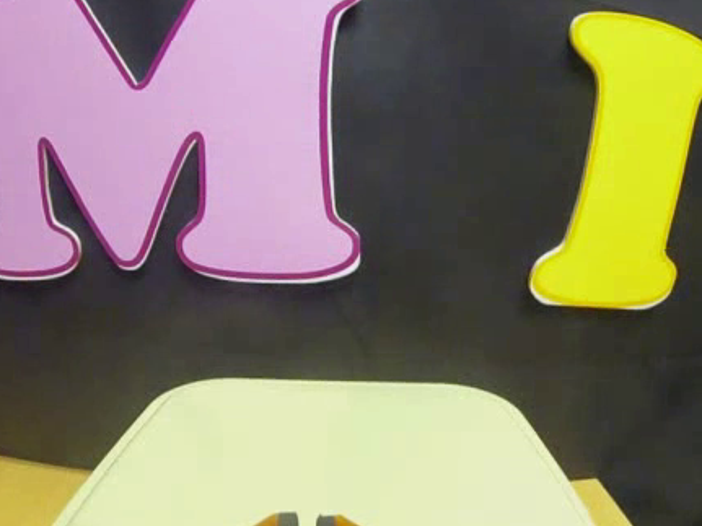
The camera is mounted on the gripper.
point (655, 233) camera depth (mm) ... 416
farther from viewpoint point (136, 525) vs point (210, 334) ... point (210, 334)
point (552, 197) depth from viewpoint (mm) ... 406
point (365, 329) camera depth (mm) ... 447
